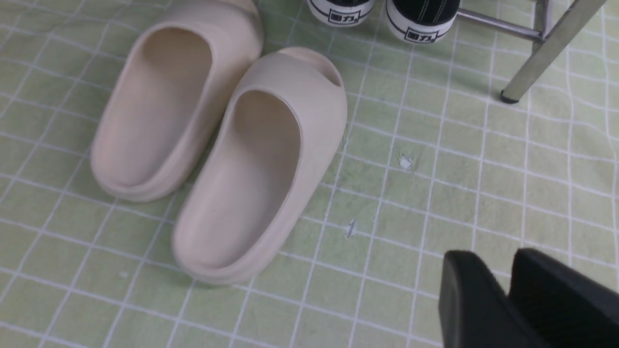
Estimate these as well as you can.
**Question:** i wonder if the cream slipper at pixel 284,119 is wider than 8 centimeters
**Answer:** Yep

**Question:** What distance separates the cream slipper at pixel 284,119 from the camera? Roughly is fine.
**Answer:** Its depth is about 45 centimeters.

